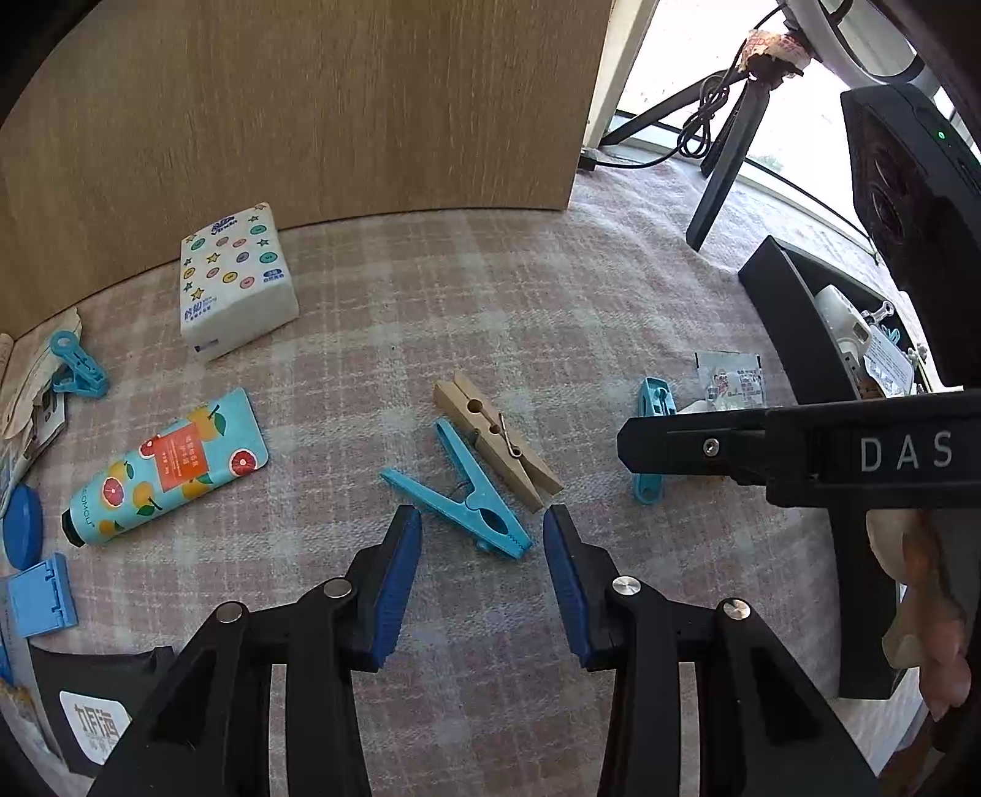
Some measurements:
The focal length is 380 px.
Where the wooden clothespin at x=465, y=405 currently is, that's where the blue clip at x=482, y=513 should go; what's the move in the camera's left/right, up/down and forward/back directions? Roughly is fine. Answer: left by 6 mm / up by 36 mm / forward by 12 mm
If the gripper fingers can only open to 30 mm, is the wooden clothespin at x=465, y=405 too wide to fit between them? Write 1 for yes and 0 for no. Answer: 0
